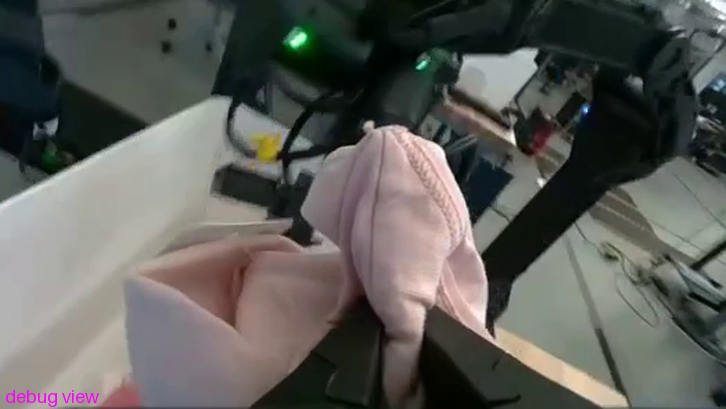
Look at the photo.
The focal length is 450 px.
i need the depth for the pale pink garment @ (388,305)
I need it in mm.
90
